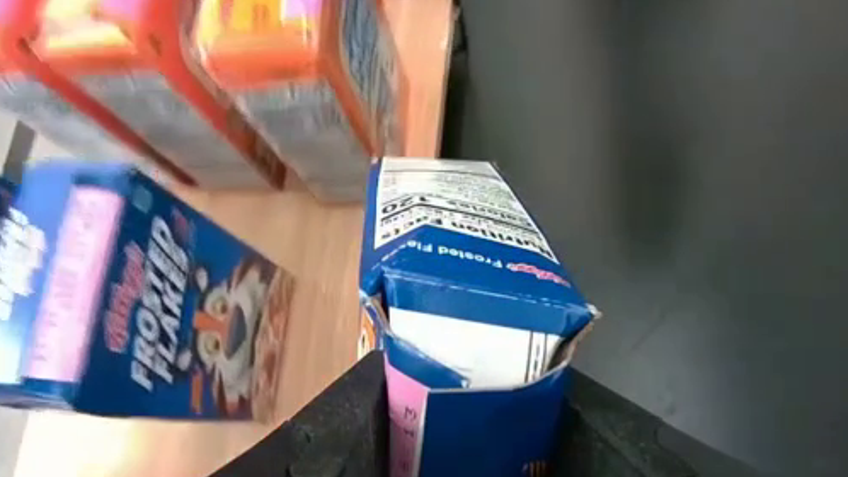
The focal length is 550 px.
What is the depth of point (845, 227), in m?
0.27
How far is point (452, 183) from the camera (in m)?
0.11
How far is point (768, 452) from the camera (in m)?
0.25
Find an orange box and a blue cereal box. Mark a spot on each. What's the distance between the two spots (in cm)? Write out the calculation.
Orange box: pixel (114, 36), depth ≈ 17.8 cm
Blue cereal box: pixel (133, 322), depth ≈ 16.7 cm
Offset across the image ≈ 9.3 cm
Depth offset = 17.8 − 16.7 = 1.1 cm
Total distance = √(offset across the image² + depth offset²) = √(9.3² + 1.1²) = 9.4 cm
